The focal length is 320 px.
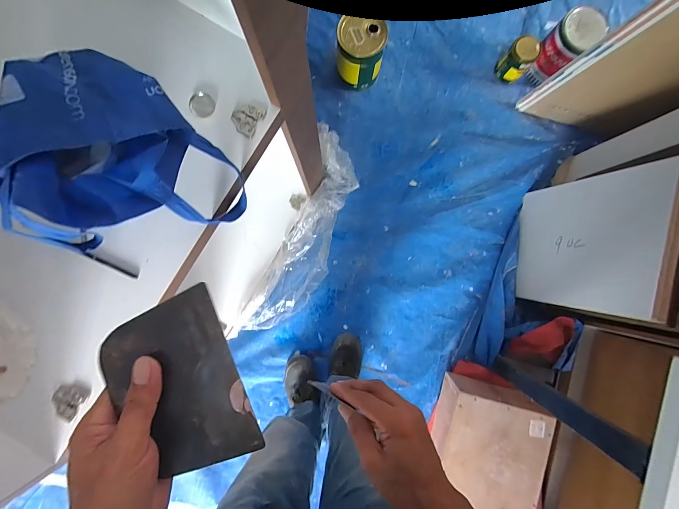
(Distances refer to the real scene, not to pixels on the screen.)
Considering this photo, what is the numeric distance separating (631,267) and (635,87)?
569 millimetres

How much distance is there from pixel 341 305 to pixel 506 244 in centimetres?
64.6

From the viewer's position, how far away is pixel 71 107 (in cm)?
38.2

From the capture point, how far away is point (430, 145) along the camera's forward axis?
1.197 meters

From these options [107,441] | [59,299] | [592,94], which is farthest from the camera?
[592,94]

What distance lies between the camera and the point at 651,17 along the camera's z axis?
2.310 feet

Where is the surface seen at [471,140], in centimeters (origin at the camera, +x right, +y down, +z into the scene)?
(50.0, -42.9, 119.8)

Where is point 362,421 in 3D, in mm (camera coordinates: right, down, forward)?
(24, 180, 340)

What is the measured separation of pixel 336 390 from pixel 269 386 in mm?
904

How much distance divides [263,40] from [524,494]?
124.5 cm

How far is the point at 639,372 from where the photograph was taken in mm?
868

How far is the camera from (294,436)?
70.6cm

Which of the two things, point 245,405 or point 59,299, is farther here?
point 59,299

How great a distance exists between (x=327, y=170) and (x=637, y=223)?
89.3cm

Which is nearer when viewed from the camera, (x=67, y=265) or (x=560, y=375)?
(x=67, y=265)

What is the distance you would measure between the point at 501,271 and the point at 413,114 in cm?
66.4

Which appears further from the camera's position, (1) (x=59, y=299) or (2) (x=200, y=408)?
(1) (x=59, y=299)

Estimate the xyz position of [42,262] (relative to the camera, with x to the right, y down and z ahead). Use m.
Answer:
(-0.483, 0.014, 0.516)

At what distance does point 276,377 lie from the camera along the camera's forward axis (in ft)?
3.769

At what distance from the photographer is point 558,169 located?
1.232 meters

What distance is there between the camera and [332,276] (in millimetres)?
1157

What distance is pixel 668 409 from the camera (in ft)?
1.365

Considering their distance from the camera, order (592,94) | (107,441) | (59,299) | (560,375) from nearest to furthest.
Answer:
1. (107,441)
2. (59,299)
3. (592,94)
4. (560,375)
